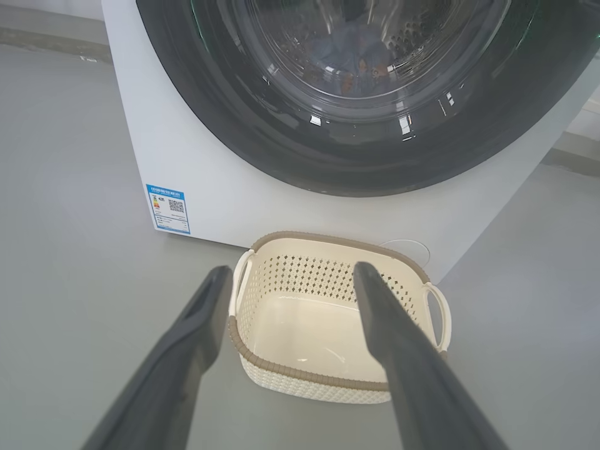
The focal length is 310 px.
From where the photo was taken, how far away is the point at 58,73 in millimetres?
951

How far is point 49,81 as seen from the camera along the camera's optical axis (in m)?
0.911

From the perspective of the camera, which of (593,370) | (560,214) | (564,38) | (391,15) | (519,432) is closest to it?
(564,38)

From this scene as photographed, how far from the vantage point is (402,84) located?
0.365 meters

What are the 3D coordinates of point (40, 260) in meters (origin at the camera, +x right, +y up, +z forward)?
(-0.454, -0.063, 0.523)

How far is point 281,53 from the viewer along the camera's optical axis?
0.366 meters

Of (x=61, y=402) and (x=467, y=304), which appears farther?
(x=467, y=304)

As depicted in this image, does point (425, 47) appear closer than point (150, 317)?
Yes

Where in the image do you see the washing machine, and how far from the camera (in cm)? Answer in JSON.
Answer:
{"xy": [202, 162], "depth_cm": 45.8}

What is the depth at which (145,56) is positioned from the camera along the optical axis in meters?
0.356

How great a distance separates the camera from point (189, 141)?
1.422 feet

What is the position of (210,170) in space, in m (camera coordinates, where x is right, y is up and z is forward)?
(-0.137, 0.083, 0.467)

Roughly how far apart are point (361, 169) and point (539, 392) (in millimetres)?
490

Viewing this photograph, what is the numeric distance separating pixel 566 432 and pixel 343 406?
1.178 feet

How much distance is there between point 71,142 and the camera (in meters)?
0.756

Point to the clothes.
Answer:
(349, 59)

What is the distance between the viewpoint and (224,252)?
1.980 feet

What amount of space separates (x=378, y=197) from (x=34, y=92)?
103.8cm

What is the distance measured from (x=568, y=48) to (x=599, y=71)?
0.262ft
